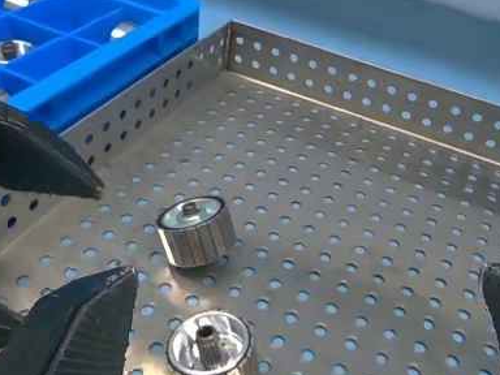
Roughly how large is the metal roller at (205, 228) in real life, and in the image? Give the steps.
Actual size ≈ 3.5 cm
Edge pixels: (163, 243), (231, 220)
Apparent size = √((231 − 163)² + (243 − 220)²) = 72 px
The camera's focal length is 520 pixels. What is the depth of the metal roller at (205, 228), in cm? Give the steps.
Depth = focal length × actual size / apparent size = 520 × 3.5 / 72 = 25.3 cm
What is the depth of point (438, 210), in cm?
32.1
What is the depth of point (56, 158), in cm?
16.8
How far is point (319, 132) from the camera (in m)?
0.37
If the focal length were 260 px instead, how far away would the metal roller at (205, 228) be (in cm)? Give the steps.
Depth = focal length × actual size / apparent size = 260 × 3.5 / 72 = 12.6 cm
